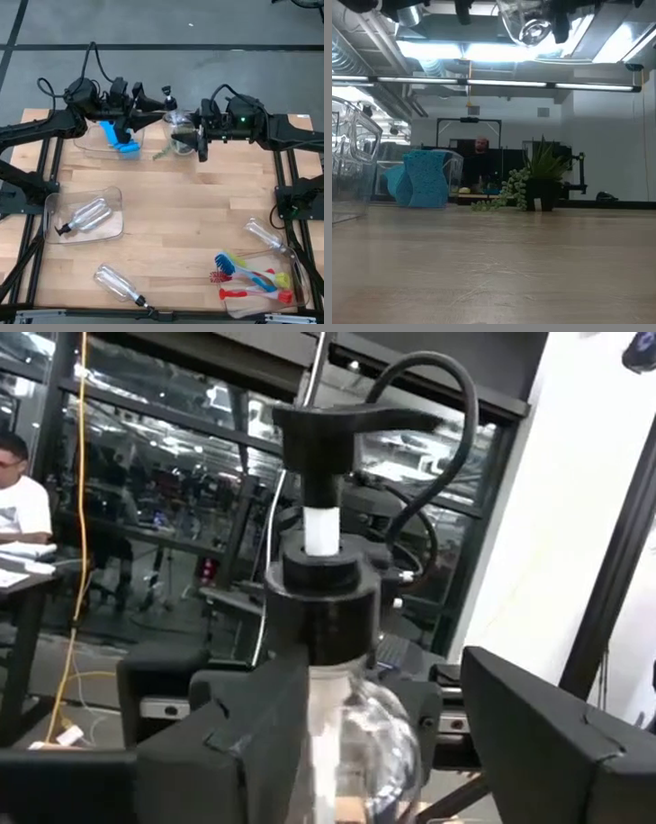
Operator: Along the approach axis only, how far from the fingertips to the black pump located at (x=336, y=433)?
A. 1.8 centimetres
B. 2.9 centimetres
Robot: B. 2.9 centimetres
Operator: Sideways, where's the black pump located at (x=336, y=433) compared to the fingertips?
Robot: 1.0 centimetres to the left.
Operator: In the wrist camera, up or down from the end effector centerline, how far is the black pump located at (x=336, y=433)?
A. 5.2 centimetres up
B. 5.2 centimetres down
Robot: A. 5.2 centimetres up
